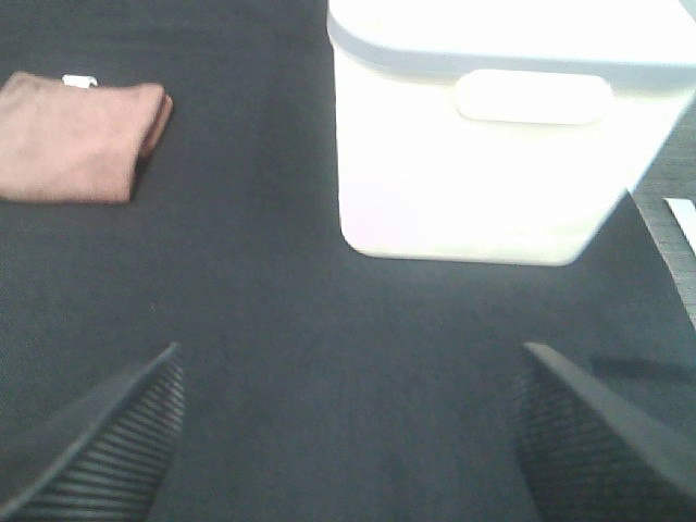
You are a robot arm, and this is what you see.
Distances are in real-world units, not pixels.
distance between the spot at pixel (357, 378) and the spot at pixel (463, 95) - 21.1 centimetres
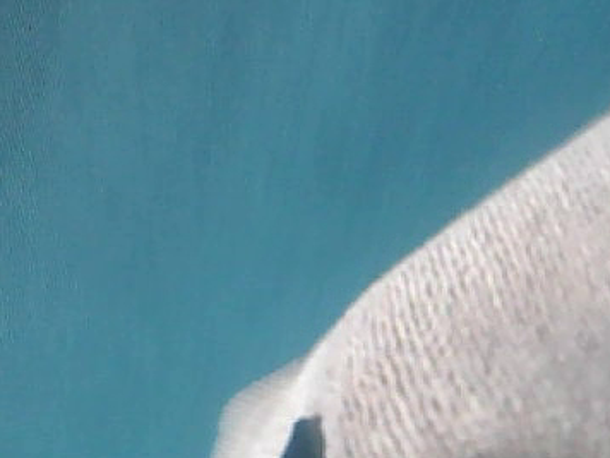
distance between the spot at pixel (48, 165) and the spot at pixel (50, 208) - 2.2 centimetres
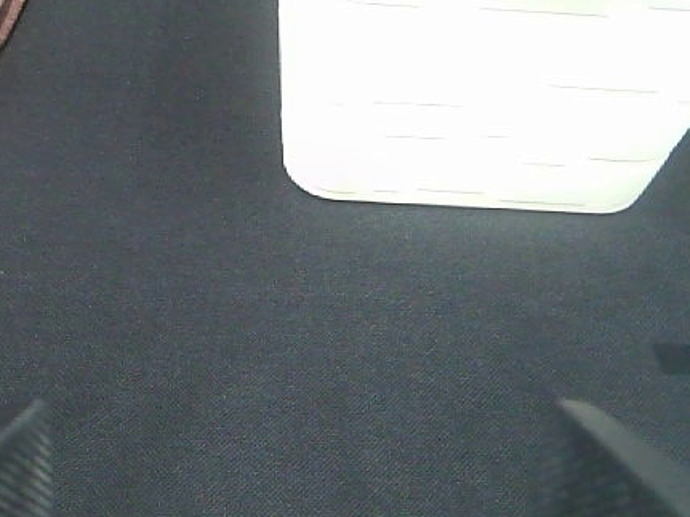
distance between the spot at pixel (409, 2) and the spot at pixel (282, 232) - 15.3 centimetres
